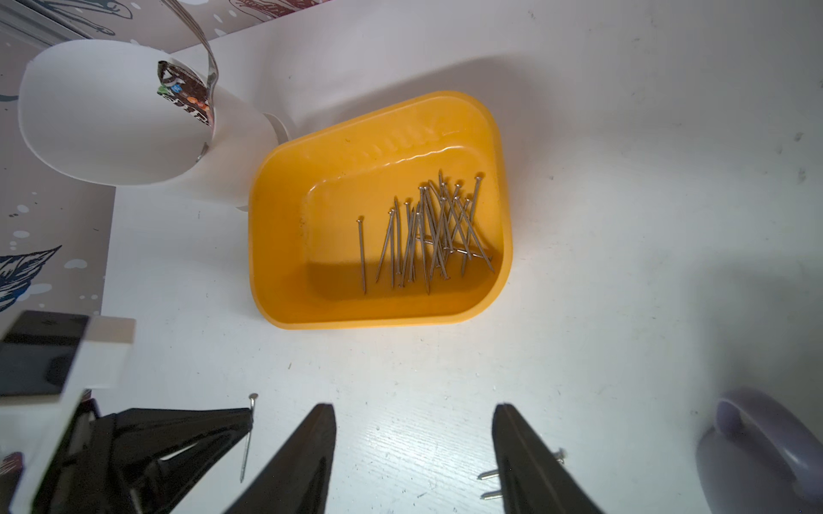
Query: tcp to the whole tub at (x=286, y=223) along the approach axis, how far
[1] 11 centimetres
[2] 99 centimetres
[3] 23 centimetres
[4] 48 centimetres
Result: [3] 23 centimetres
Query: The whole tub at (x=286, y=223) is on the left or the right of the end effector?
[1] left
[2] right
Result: [1] left
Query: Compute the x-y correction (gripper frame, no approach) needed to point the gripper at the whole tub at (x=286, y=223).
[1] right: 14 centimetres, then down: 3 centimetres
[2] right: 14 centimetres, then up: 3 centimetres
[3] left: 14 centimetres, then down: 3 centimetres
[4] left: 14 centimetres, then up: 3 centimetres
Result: [3] left: 14 centimetres, then down: 3 centimetres
